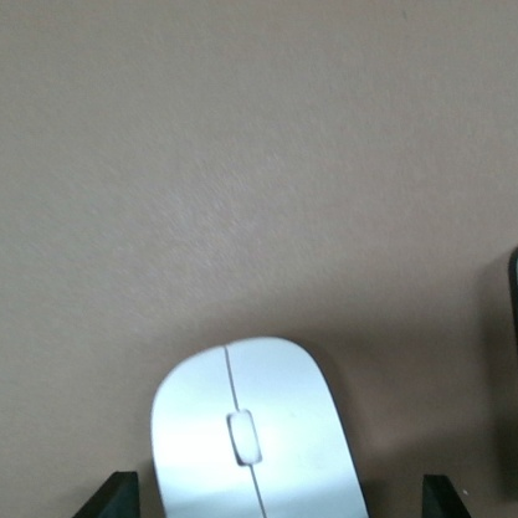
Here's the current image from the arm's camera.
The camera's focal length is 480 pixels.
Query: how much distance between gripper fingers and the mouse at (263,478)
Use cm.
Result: 3.2
